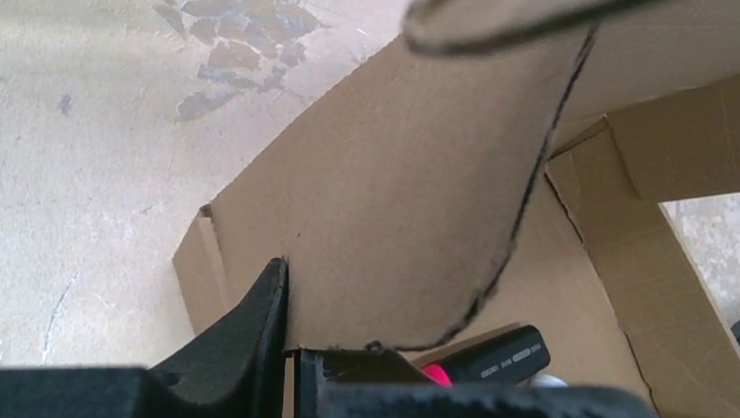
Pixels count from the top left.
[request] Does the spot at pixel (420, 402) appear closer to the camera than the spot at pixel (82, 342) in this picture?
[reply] yes
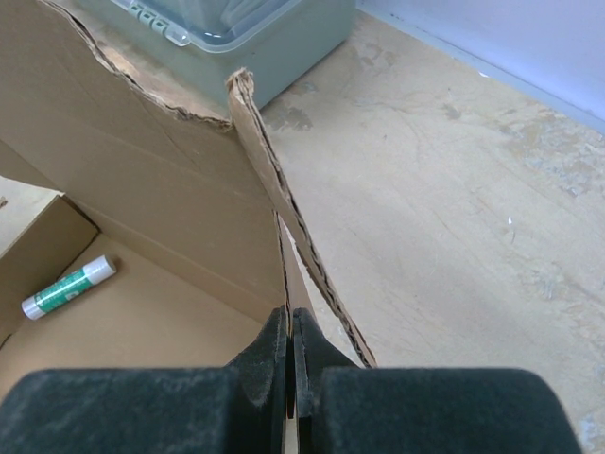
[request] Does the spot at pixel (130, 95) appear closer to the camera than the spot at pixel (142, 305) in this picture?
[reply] yes
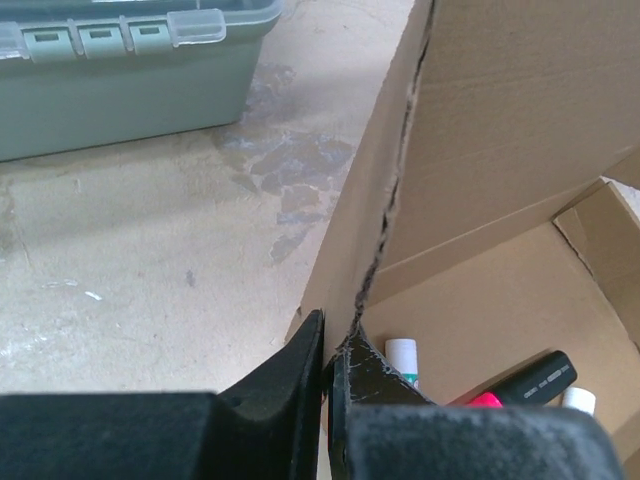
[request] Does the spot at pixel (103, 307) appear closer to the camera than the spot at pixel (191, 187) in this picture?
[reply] yes
